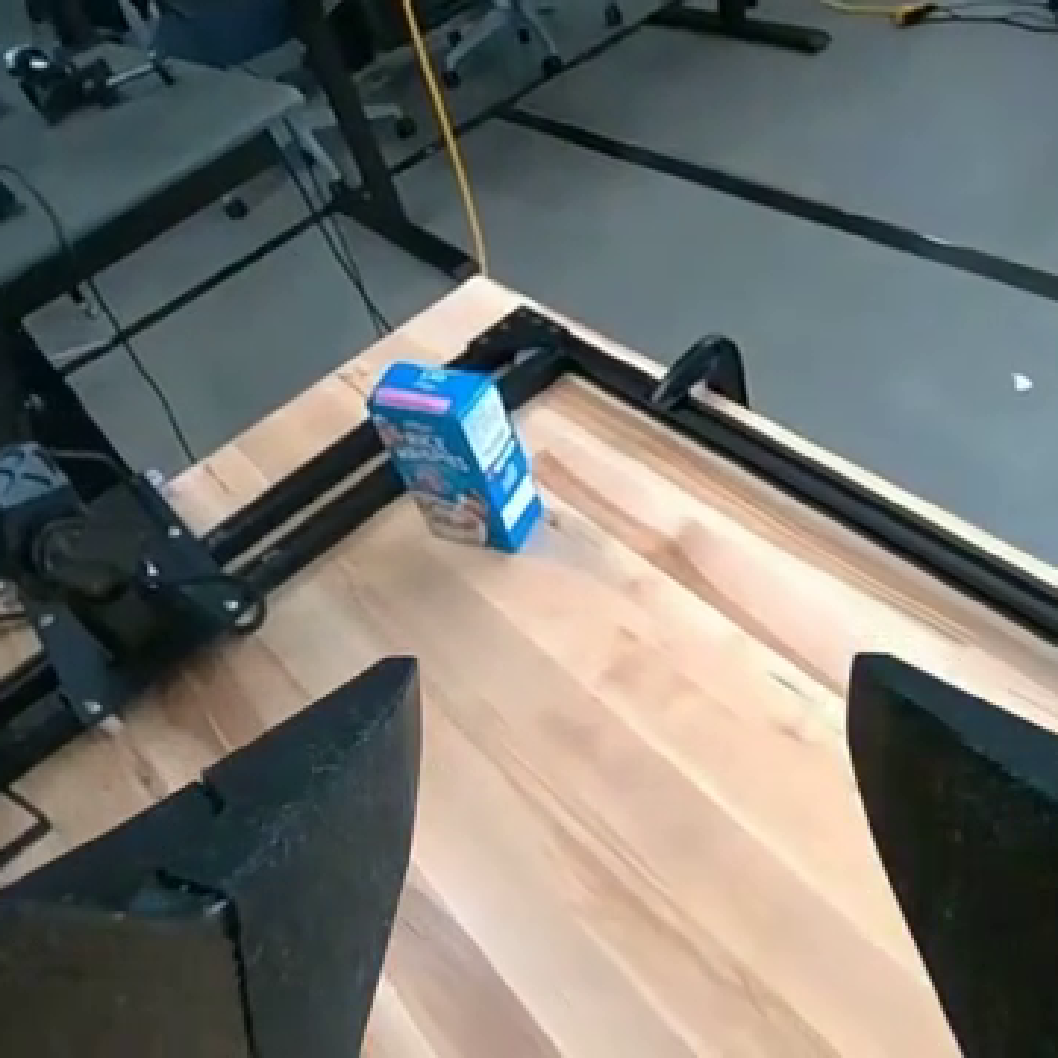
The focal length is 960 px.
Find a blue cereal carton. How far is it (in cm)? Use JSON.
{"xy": [436, 409], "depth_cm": 56.7}
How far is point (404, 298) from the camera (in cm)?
264.0
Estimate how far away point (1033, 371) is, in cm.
189.4
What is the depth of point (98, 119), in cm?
103.9
